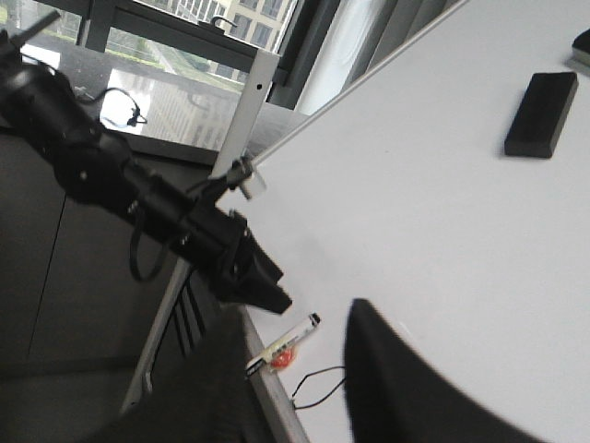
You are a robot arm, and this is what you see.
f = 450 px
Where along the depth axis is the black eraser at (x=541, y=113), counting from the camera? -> Around 521 mm.
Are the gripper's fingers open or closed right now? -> Open
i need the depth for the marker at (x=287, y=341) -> The marker at (x=287, y=341) sits about 529 mm away.
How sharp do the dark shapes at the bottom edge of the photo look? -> Very blurry, out of focus
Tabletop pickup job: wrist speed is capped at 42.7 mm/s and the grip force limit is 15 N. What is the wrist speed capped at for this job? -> 42.7 mm/s
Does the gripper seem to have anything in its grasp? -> No, nothing visible
